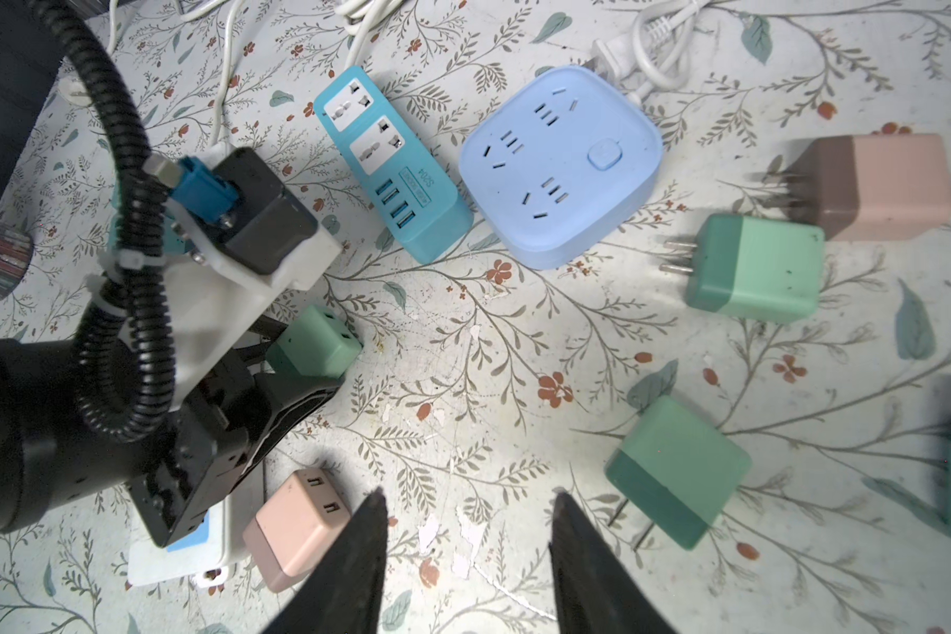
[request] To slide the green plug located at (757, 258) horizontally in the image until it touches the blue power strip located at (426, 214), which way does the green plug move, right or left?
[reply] left
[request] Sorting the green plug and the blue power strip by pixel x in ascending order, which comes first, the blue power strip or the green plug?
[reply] the blue power strip
